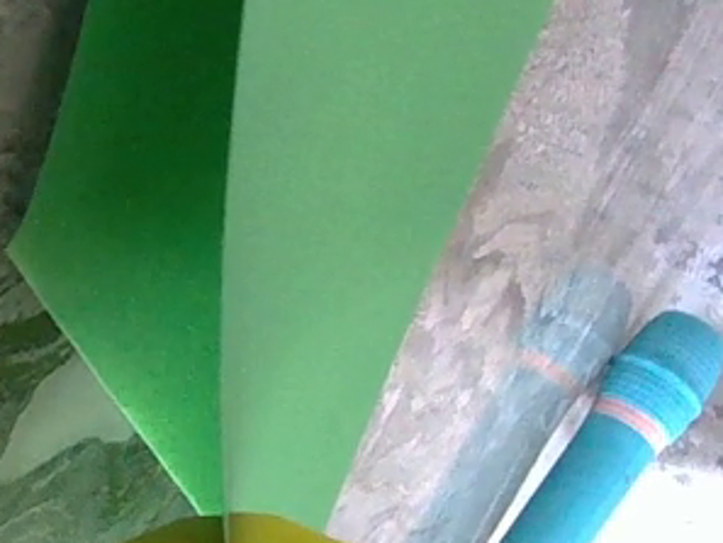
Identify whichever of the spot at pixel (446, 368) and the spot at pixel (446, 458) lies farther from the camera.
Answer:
the spot at pixel (446, 458)
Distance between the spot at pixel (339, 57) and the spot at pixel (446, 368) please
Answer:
129 millimeters
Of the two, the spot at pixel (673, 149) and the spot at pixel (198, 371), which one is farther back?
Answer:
the spot at pixel (673, 149)
